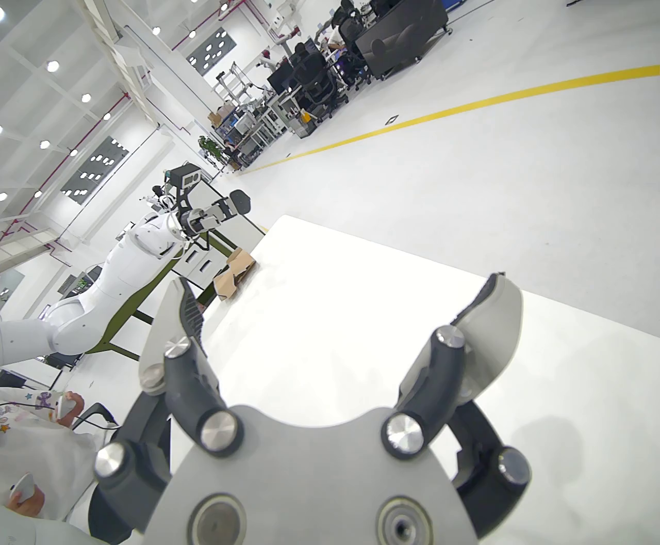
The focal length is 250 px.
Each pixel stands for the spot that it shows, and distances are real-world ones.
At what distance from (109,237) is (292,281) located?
590.5cm

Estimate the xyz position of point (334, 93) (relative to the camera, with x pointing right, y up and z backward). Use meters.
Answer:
(0.126, 2.255, -3.393)

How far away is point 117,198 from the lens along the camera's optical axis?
15.512 ft

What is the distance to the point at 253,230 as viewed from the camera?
165.9 centimetres

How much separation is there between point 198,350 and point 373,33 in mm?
3763

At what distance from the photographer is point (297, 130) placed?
3760 millimetres

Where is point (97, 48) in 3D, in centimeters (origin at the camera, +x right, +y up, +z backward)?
(-406.3, 361.3, -384.6)

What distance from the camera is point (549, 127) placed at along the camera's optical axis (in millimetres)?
1095

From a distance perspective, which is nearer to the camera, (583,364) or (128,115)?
(583,364)

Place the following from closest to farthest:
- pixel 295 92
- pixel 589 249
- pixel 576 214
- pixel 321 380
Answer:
pixel 321 380
pixel 589 249
pixel 576 214
pixel 295 92

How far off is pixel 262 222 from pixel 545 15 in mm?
3161

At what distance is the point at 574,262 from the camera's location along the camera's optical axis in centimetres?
72.1

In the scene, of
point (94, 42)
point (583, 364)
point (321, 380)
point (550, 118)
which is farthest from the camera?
point (94, 42)

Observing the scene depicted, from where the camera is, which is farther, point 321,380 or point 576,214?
point 576,214

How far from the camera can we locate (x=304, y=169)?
301.7cm

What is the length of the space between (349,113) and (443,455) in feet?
12.131

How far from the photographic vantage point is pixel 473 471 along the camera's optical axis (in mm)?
64

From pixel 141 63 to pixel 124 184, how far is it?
2287 mm

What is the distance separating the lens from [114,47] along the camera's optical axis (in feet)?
11.664

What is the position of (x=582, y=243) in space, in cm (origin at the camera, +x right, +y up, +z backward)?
(84.0, 3.1, -73.2)

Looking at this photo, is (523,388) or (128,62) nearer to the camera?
(523,388)

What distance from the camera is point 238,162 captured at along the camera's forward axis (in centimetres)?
489.4

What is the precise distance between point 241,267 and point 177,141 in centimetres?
610.4
